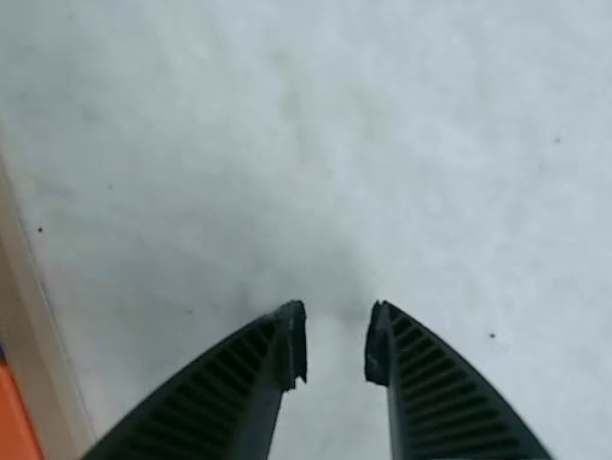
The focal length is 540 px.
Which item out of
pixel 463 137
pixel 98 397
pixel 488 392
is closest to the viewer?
pixel 488 392

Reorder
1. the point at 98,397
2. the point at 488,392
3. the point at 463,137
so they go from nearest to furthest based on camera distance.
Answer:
the point at 488,392
the point at 463,137
the point at 98,397

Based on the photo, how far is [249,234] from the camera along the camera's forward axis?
0.418 ft

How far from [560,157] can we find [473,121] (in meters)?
0.021

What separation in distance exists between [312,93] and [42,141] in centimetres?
6.1

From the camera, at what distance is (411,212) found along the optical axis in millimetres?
123

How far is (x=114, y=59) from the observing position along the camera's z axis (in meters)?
0.118

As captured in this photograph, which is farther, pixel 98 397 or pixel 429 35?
pixel 98 397

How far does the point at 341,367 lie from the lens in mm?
137

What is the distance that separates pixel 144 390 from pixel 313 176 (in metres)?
0.072

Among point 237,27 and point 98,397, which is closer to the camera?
point 237,27

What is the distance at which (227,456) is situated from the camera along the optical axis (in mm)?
84

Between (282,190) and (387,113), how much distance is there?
0.029 meters

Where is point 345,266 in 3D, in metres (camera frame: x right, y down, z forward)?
(0.009, 0.009, 0.128)

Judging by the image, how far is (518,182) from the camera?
0.119 m

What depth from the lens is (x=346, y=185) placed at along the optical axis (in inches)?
4.81

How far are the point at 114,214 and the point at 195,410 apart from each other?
5.6cm

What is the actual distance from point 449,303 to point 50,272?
0.096 m

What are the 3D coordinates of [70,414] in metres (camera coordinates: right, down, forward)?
(-0.059, 0.046, 0.139)

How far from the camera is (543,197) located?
11.9cm

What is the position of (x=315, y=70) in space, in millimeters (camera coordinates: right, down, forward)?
(2, -33, 115)

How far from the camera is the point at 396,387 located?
0.318 ft
